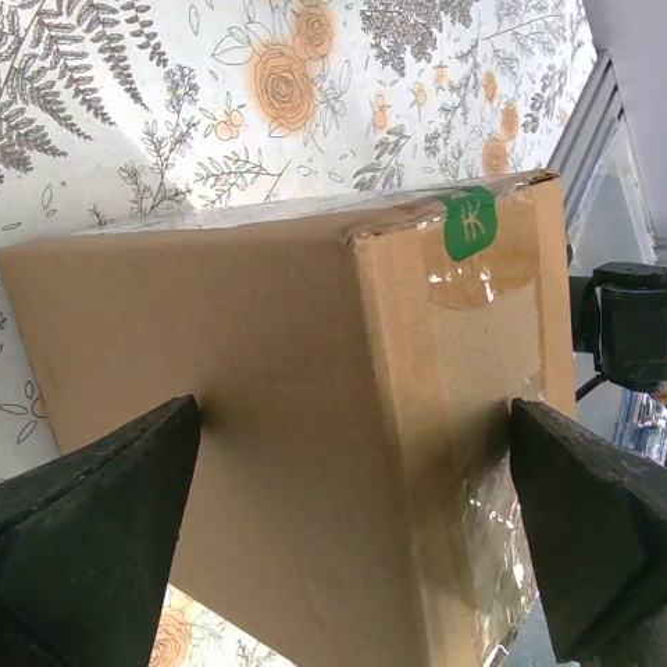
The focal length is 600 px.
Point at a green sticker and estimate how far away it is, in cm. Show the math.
Pixel: (471, 221)
Edge pixels: (466, 188), (473, 255)
Span in pixels = sqrt((473 - 466)^2 + (255 - 188)^2) = 67 px
Real span ≈ 1.5 cm
Distance = focal length * real span / span in pixels = 600 * 1.5 / 67 = 13.4 cm
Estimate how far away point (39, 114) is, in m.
0.228
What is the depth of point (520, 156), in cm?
50.9
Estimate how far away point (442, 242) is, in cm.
11.9
